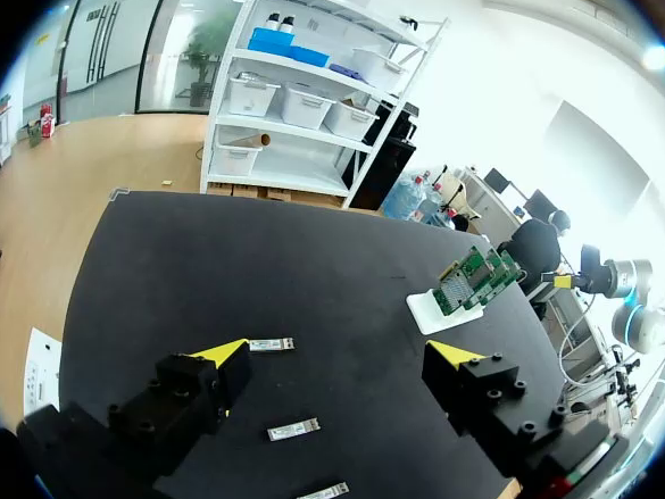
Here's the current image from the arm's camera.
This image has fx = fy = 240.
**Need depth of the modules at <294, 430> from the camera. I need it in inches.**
It's about 7.6 in away.

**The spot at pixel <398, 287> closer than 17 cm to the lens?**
No.

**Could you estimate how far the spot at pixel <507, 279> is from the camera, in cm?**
Roughly 38.7 cm from the viewpoint.

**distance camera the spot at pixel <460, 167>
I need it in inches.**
Depth: 105.4 in.

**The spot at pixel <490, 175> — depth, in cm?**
Estimated at 238.1 cm.

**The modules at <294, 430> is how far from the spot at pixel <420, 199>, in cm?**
Around 209.2 cm.

